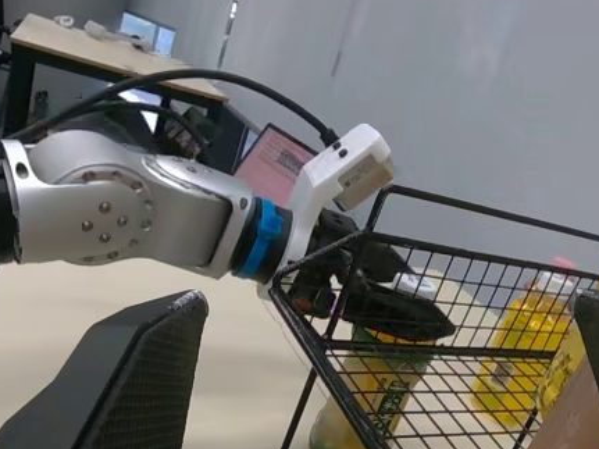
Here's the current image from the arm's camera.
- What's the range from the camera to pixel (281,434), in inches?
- About 15.9 in
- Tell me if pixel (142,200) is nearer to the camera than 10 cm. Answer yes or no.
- No
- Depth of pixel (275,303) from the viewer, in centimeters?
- About 21.7 cm
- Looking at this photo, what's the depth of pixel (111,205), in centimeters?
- About 26.8 cm
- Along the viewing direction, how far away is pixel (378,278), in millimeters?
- About 332 mm
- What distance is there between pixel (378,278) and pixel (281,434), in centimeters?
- About 15.6 cm
